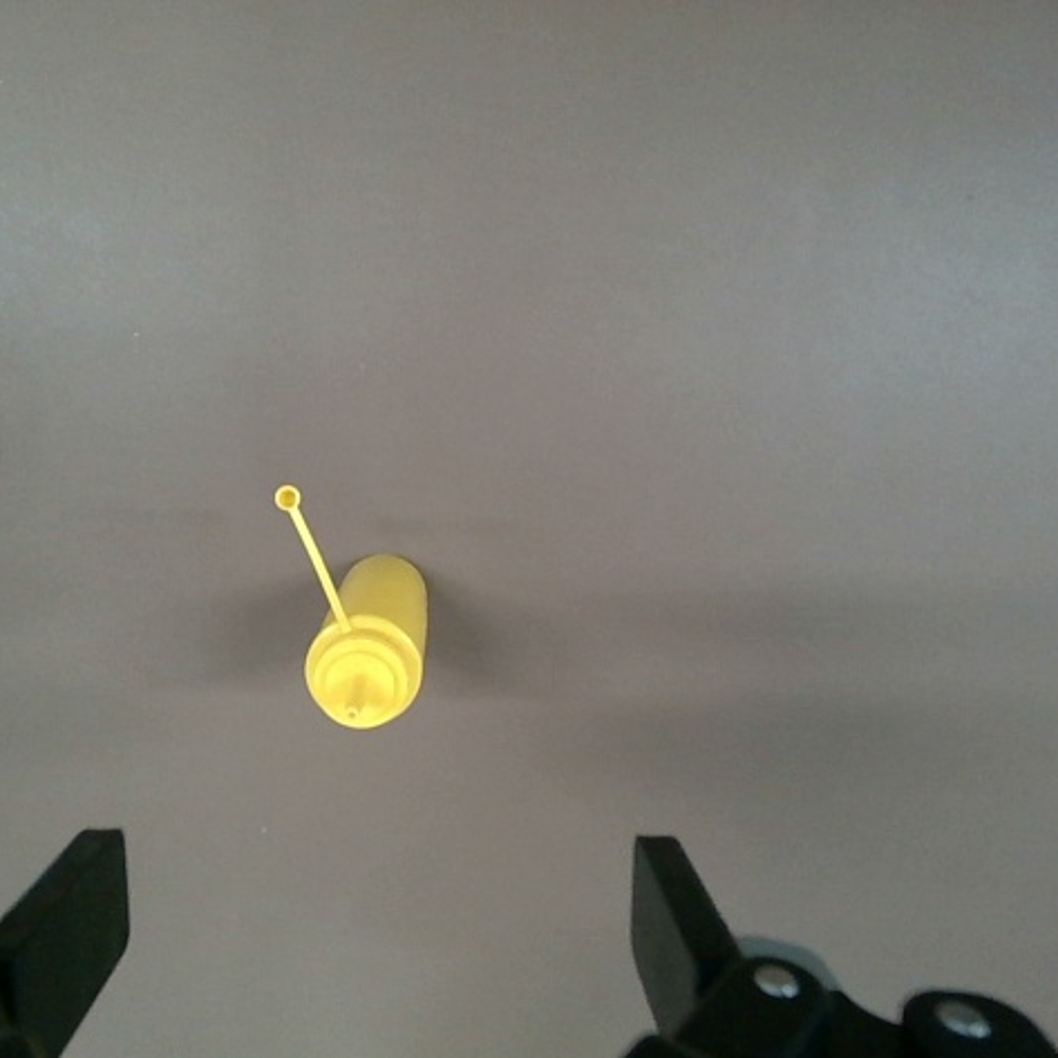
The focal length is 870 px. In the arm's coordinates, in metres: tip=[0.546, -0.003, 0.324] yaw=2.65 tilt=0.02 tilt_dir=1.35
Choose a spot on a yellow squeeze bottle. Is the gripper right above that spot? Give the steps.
Yellow squeeze bottle: at (365, 654)
Where the gripper would land: (413, 598)
Gap right in the image ≈ -0.018 m
Gap up in the image ≈ -0.009 m
Image right, in the arm's axes = (cos(yaw), sin(yaw)) = (cos(2.65), sin(2.65)) = (-0.882, 0.472)
Image up, in the arm's axes = (-sin(yaw), cos(yaw)) = (-0.472, -0.882)
Move = gap right * image right + gap up * image up = -0.018 * (-0.882, 0.472) + (-0.009) * (-0.472, -0.882) = (0.020, -0.001) m
Goal = tip + move = (0.546, -0.003) + (0.020, -0.001) = (0.566, -0.004) m
Length of the move = sqrt(0.020^2 + (-0.001)^2) = 0.02002 m
Lined up (within 0.02 m)? 0.02002 >= 0.02, so no
